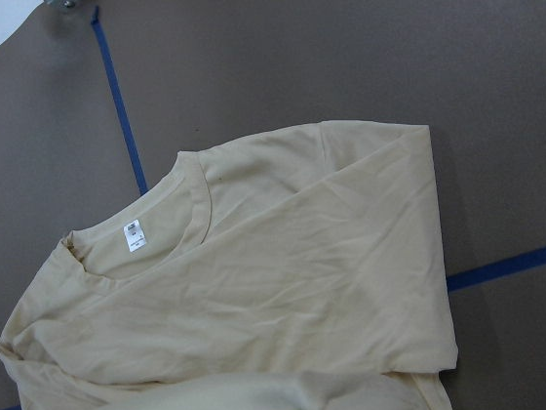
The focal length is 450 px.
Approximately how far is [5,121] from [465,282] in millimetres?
507

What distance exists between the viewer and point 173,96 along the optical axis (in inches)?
16.12

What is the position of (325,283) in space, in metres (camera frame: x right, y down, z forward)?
(0.039, 0.058, 0.336)

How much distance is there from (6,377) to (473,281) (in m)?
0.495

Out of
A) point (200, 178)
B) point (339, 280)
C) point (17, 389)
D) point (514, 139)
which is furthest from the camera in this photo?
point (17, 389)

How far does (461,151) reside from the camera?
30.4 centimetres

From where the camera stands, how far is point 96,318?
438mm

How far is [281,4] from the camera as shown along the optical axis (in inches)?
14.33

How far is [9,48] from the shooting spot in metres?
0.516

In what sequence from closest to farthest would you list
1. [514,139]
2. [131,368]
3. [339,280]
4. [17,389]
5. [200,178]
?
[514,139] → [339,280] → [200,178] → [131,368] → [17,389]

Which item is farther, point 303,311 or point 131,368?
point 131,368

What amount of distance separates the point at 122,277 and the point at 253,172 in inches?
6.73

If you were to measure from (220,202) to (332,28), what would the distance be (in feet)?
0.535

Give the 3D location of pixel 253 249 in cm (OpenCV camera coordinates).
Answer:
(-1.6, 3.5, 35.9)

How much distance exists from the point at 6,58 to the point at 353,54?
41.6 centimetres

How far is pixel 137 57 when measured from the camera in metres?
0.429

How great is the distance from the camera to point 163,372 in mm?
397

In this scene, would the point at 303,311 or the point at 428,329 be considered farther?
the point at 303,311

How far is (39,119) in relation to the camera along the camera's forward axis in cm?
48.9

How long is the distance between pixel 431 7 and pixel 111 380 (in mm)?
411

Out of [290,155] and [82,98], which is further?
[82,98]

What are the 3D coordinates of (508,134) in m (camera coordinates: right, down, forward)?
(0.152, -0.046, 0.291)

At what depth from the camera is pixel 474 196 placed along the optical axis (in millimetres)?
300
